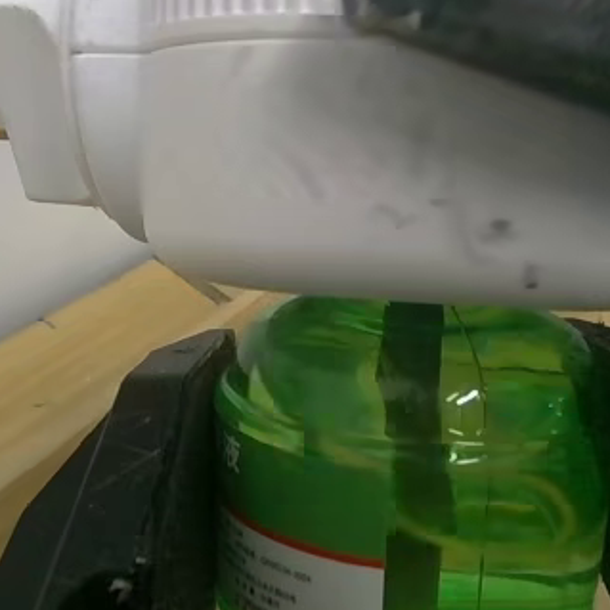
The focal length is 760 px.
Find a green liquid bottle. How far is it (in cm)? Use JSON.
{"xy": [415, 494], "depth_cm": 6.6}
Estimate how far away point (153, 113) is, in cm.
6.0
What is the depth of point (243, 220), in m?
0.06
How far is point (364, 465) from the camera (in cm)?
6.6
